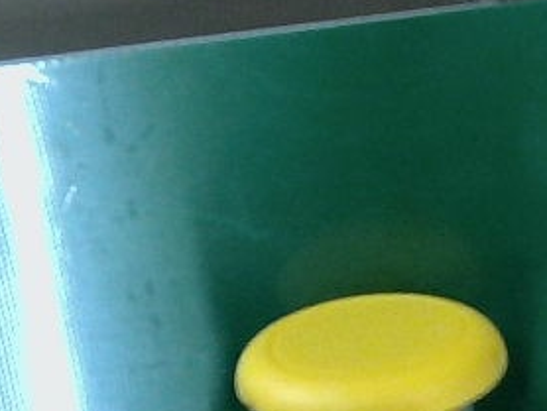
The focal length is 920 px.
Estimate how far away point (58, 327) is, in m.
0.160
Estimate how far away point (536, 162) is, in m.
0.148
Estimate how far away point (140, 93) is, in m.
0.150
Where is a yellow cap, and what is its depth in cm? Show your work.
Location: (361, 372)
Opposite edges: (237, 371), (502, 371)
Apparent size = 502 - 237 = 265 px
Real size ~ 4.1 cm
Distance = focal length * real size / apparent size = 920 * 4.1 / 265 = 14.2 cm
